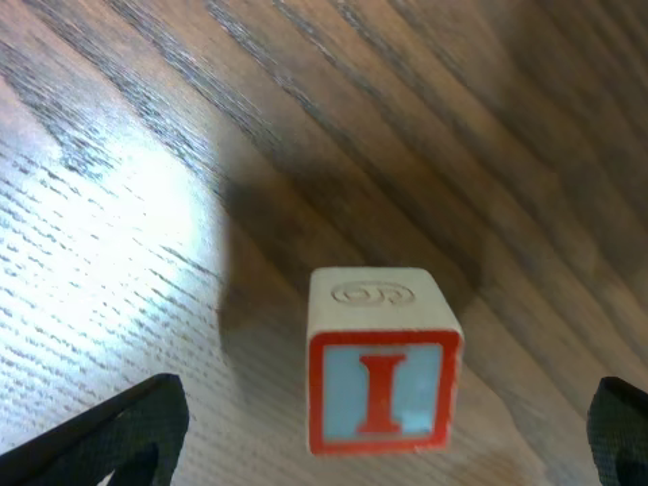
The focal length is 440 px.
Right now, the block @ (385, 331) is 2.3 centimetres from the gripper tips.
